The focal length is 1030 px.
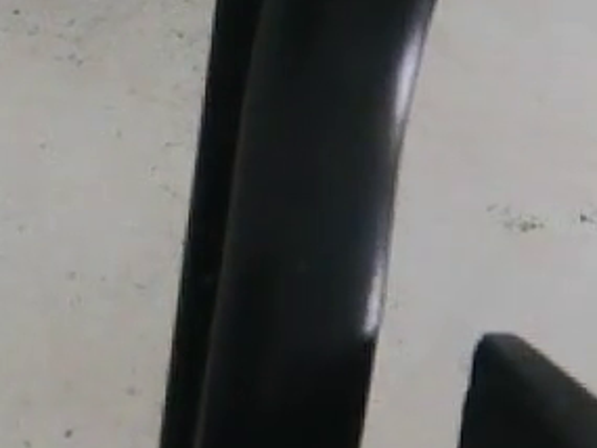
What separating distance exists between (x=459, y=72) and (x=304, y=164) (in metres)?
0.096

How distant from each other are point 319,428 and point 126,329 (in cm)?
8.2

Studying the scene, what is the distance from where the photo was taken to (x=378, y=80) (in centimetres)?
10.4

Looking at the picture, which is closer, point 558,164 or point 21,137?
point 21,137

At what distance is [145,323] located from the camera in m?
0.180

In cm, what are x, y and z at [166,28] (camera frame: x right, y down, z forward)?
(-2.3, -3.4, 17.7)

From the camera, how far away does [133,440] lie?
0.596 feet

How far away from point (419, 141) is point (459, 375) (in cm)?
4.4

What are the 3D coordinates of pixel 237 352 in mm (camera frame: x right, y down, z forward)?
(-6, 13, 104)

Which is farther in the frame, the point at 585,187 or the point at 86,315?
the point at 585,187

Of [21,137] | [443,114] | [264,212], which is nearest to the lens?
[264,212]

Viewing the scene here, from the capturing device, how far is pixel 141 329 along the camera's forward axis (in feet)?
0.590

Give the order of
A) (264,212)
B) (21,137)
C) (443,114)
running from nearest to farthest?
(264,212), (21,137), (443,114)

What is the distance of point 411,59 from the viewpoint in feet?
0.347

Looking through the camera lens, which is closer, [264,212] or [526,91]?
[264,212]

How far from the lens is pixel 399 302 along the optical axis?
19.3 centimetres

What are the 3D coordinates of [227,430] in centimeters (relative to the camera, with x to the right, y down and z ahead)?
(-0.7, 2.0, 10.4)

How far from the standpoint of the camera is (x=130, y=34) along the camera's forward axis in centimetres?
17.5

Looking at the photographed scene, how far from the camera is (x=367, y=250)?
10.4 cm

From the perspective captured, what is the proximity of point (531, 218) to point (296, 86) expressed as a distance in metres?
0.105

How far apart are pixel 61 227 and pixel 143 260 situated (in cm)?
1.5

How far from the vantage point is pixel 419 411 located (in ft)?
0.641
